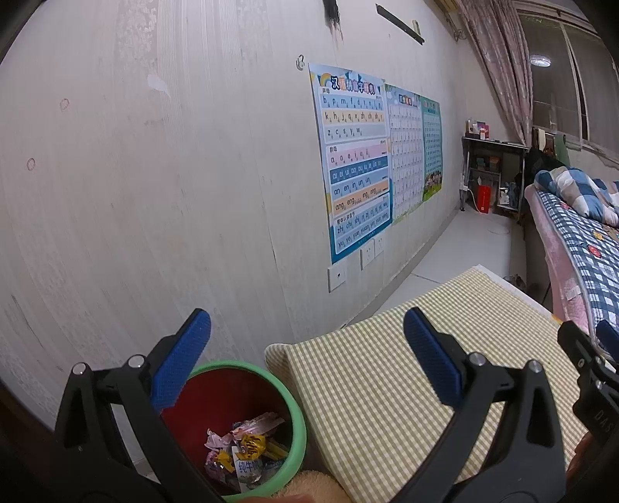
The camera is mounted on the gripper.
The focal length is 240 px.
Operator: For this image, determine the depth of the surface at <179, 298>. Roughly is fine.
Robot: 0.42 meters
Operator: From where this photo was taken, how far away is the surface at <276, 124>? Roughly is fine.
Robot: 0.48 meters
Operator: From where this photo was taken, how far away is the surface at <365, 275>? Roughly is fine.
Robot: 0.91 meters
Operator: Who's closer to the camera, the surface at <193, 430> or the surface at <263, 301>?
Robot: the surface at <193, 430>
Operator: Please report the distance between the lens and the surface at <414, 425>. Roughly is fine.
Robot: 0.23 meters
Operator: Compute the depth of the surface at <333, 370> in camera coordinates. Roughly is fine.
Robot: 0.34 meters
